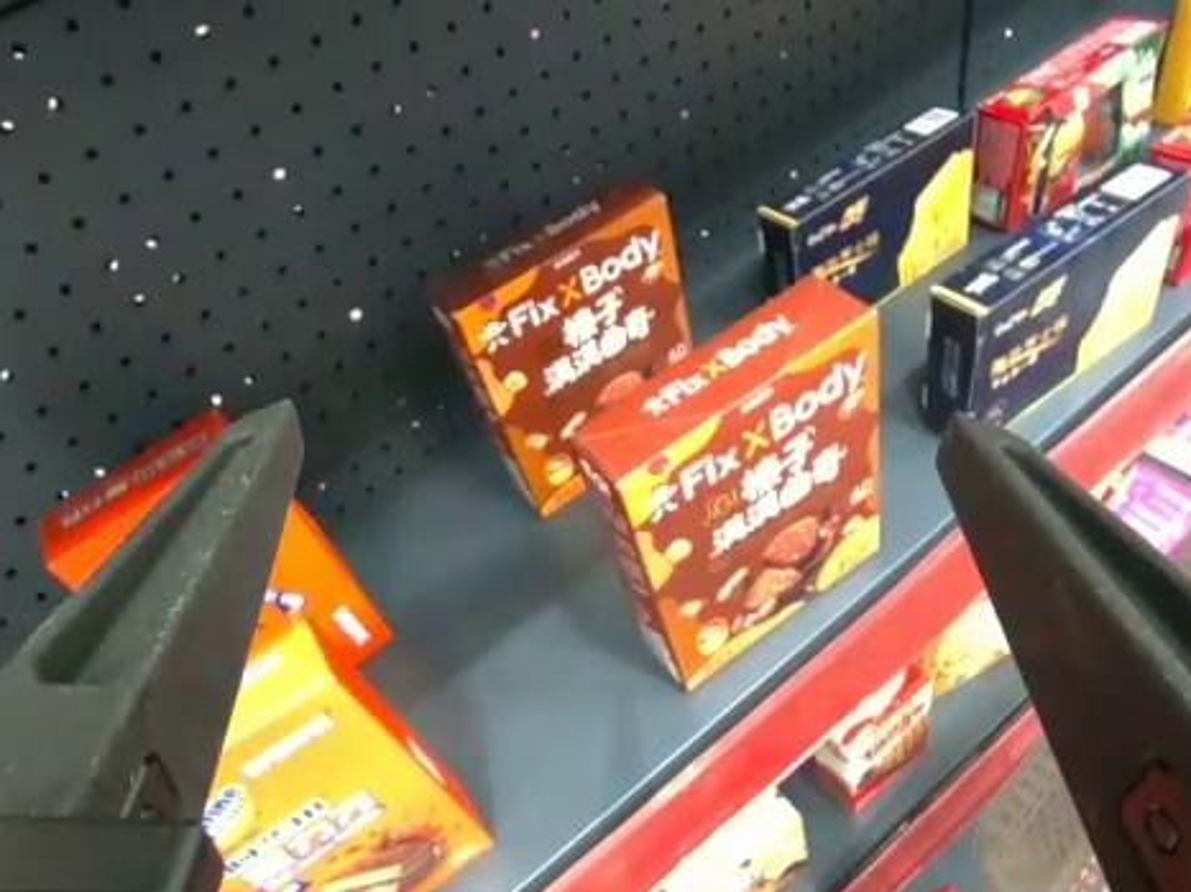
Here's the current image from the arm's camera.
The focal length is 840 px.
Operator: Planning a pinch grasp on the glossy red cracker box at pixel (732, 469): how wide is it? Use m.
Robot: That'd be about 0.145 m.
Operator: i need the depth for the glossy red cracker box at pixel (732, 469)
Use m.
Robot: The camera is 0.363 m from the glossy red cracker box at pixel (732, 469).
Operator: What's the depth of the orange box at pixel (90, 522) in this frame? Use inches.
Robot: Somewhere near 15.6 in.
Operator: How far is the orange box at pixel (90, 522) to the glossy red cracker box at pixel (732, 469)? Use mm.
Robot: Roughly 303 mm in a straight line.
